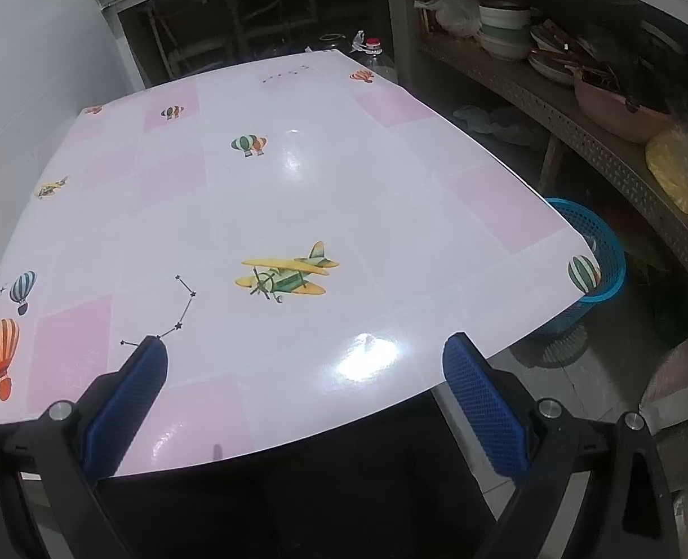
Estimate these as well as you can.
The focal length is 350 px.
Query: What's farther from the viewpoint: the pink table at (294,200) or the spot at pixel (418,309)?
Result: the pink table at (294,200)
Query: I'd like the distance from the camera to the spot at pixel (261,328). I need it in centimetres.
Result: 20.9 centimetres
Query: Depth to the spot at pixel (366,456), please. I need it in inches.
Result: 7.0 inches
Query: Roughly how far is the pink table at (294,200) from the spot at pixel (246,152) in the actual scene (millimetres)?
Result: 107 millimetres
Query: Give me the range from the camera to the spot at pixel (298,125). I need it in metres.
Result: 0.360 metres
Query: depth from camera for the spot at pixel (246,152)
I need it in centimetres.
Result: 33.7 centimetres
